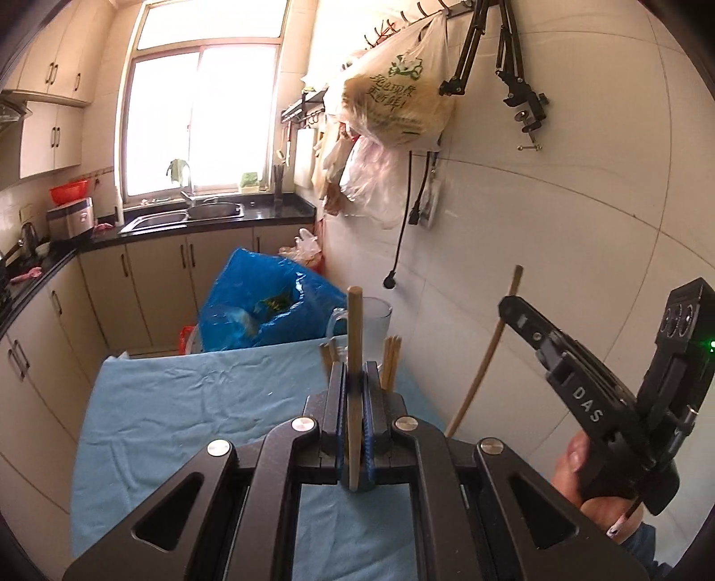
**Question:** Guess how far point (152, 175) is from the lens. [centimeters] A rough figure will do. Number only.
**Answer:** 141

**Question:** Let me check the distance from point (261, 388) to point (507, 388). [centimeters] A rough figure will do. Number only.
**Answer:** 48

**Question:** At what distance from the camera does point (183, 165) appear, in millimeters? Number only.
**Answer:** 1308

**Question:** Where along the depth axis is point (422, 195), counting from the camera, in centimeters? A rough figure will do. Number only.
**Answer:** 61

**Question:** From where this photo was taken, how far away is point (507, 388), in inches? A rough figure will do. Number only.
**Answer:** 18

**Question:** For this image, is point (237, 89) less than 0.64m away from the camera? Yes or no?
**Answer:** no

